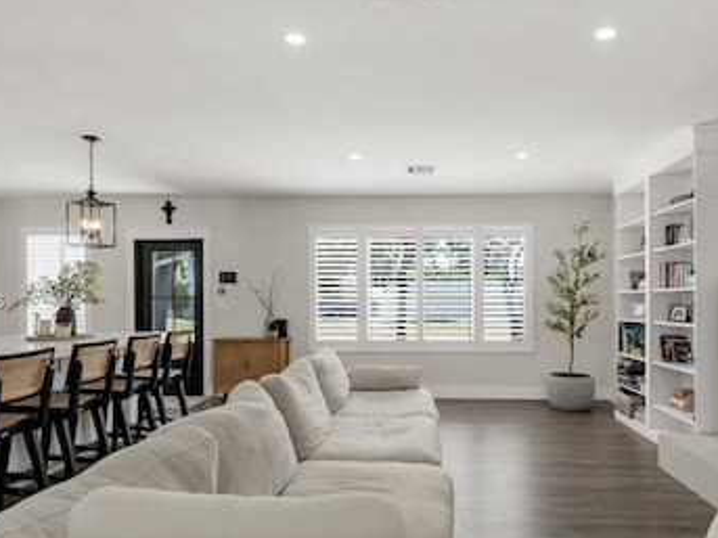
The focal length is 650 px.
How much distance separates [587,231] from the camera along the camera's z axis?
763 centimetres

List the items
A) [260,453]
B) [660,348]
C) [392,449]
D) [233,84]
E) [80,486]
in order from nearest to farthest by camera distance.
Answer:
[80,486] < [260,453] < [392,449] < [233,84] < [660,348]

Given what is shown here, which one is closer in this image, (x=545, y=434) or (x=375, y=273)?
(x=545, y=434)

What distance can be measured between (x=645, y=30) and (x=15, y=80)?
3.56 m

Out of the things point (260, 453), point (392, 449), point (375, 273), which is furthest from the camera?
point (375, 273)

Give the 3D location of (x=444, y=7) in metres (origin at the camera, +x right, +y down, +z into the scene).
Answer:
(0.39, -1.17, 2.94)

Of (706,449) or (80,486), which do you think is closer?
(80,486)

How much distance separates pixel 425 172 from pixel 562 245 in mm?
2272

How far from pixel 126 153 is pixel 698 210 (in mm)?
4818

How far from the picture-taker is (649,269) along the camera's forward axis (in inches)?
224

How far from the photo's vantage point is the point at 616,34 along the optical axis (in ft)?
10.4

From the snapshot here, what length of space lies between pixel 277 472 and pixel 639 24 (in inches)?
104

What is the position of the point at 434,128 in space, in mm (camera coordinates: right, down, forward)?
(582, -1049, 4902)

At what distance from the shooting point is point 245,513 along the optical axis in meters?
1.16

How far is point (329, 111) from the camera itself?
454 centimetres

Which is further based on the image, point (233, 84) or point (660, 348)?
point (660, 348)

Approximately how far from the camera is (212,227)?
8198 millimetres

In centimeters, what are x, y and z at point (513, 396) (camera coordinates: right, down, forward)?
(189, 155, 763)

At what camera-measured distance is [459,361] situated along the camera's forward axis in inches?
307

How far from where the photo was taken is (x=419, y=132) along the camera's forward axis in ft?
16.5

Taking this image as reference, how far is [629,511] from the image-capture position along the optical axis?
356 cm

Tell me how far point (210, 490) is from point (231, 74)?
2.64 meters

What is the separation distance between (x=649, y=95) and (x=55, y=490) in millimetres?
3976
